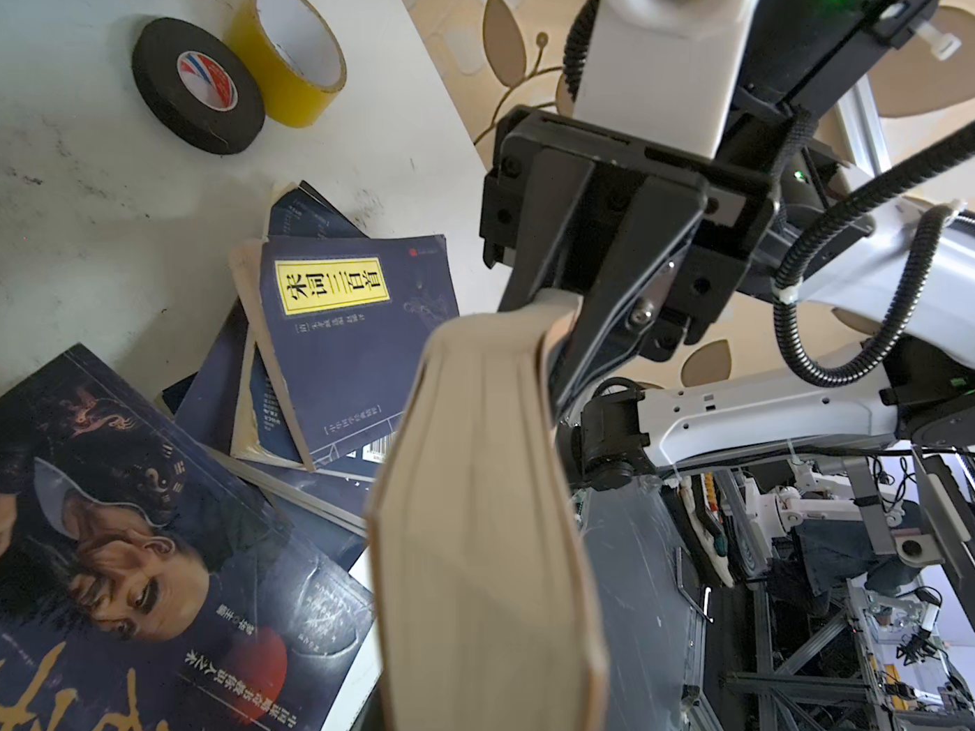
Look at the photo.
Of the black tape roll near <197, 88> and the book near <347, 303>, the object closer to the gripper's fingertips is the book.
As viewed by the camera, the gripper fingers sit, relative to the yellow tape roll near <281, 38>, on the right.
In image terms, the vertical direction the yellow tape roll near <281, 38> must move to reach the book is down.
